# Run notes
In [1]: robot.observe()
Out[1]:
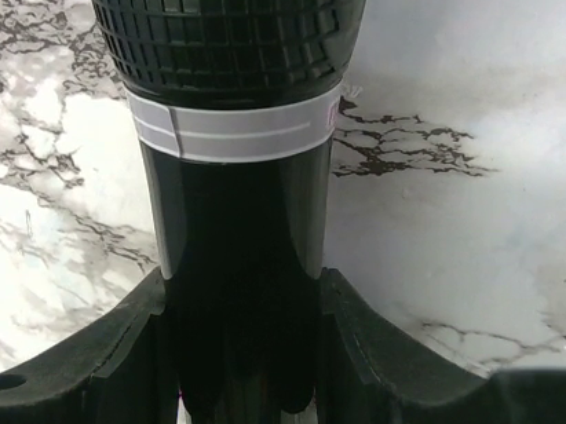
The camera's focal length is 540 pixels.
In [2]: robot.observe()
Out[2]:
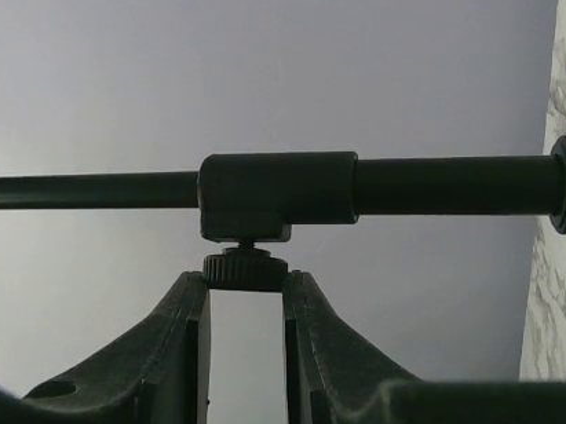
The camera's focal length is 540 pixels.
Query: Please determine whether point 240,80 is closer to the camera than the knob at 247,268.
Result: no
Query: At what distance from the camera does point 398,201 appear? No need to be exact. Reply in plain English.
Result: The distance between the camera and point 398,201 comes out to 13 cm.
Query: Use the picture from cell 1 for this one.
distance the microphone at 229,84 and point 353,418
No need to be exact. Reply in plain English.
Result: As the crow flies, the microphone at 229,84 to point 353,418 is 5 cm.
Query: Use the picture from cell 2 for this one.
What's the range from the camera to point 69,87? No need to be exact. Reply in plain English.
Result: Seen from the camera, point 69,87 lies at a depth of 60 cm.
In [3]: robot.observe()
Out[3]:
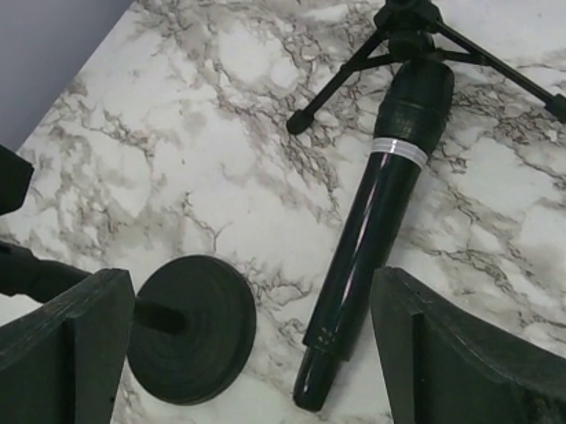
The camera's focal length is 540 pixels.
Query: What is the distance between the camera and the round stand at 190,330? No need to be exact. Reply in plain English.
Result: Relative to the camera, the round stand at 190,330 sits at a depth of 38 cm.
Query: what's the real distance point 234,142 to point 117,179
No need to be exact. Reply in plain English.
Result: A straight line from point 234,142 to point 117,179 would be 13 cm long.
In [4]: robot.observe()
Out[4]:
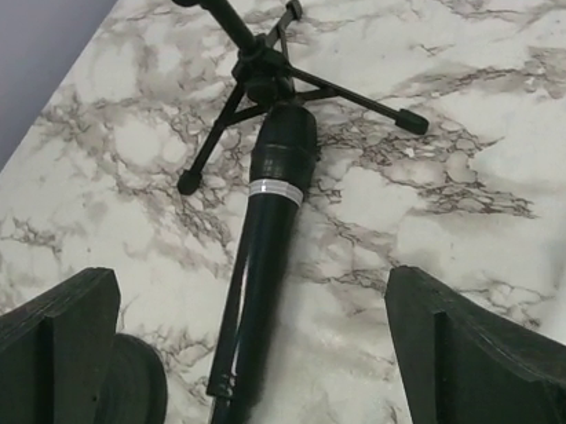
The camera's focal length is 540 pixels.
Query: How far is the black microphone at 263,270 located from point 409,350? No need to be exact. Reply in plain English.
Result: The real-world distance between the black microphone at 263,270 and point 409,350 is approximately 21 cm.
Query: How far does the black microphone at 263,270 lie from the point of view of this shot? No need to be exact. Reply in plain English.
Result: The scene depth at the black microphone at 263,270 is 34 cm.
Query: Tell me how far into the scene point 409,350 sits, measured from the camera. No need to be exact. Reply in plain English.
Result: Point 409,350 is at a depth of 13 cm.
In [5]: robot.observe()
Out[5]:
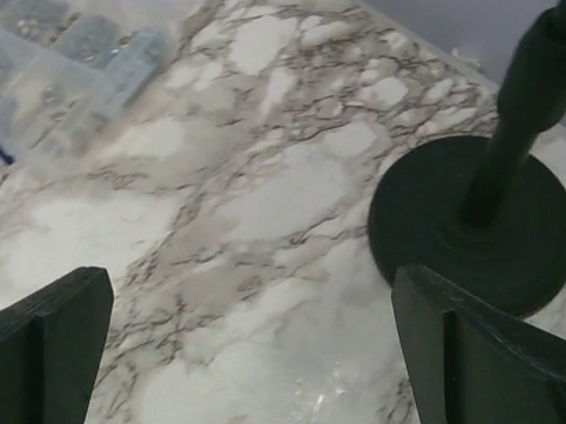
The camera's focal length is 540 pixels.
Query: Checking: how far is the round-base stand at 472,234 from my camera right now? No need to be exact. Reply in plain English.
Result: The round-base stand at 472,234 sits 29 cm from the camera.
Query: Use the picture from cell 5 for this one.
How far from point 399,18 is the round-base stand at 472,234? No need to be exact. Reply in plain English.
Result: Taking depth into account, the round-base stand at 472,234 and point 399,18 are 21 cm apart.
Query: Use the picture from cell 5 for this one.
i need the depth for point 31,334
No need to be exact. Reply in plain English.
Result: Looking through the camera, point 31,334 is about 10 cm away.
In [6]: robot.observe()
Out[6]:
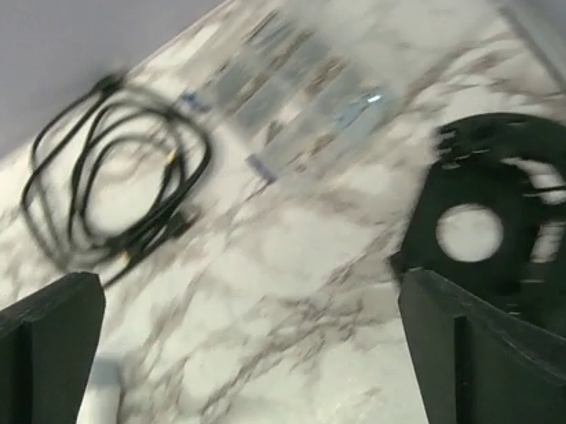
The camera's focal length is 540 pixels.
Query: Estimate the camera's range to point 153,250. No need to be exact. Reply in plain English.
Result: As far as I can tell, point 153,250 is 57 cm from the camera.
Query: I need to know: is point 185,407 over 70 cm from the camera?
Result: no
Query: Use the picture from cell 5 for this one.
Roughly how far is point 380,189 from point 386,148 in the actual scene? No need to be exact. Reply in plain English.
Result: The actual distance between point 380,189 and point 386,148 is close to 4 cm.
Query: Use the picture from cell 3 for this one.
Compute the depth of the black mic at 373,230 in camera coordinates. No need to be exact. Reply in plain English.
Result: Seen from the camera, the black mic at 373,230 lies at a depth of 33 cm.
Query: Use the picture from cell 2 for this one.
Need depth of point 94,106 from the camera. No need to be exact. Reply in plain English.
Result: The scene depth at point 94,106 is 60 cm.
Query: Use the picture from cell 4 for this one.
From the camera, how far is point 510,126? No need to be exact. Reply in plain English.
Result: The camera sees point 510,126 at a depth of 34 cm.
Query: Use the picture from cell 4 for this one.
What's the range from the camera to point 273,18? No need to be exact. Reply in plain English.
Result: The distance between the camera and point 273,18 comes out to 50 cm.
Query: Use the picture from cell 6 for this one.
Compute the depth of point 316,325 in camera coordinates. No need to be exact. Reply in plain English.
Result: Measured from the camera, point 316,325 is 47 cm away.
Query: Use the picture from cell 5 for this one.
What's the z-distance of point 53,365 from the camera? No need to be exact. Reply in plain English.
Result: The distance between the camera and point 53,365 comes out to 11 cm.
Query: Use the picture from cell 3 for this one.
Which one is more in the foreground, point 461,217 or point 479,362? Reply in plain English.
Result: Of point 461,217 and point 479,362, the shallower in depth is point 479,362.
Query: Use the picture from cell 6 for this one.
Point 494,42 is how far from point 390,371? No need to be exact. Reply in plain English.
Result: Point 390,371 and point 494,42 sit about 30 cm from each other.
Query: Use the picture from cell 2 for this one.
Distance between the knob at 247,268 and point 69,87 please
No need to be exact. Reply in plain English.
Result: The actual distance between the knob at 247,268 and point 69,87 is close to 54 cm.
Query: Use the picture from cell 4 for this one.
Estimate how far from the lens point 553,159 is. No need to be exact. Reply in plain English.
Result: Looking through the camera, point 553,159 is about 31 cm away.
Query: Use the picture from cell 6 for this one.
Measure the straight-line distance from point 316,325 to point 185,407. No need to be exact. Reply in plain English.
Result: The distance of point 316,325 from point 185,407 is about 15 cm.
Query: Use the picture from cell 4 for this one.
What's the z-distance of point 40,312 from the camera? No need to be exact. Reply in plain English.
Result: Point 40,312 lies at roughly 11 cm from the camera.
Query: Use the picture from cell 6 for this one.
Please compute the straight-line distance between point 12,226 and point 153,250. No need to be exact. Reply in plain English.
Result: The estimated distance from point 153,250 to point 12,226 is 23 cm.
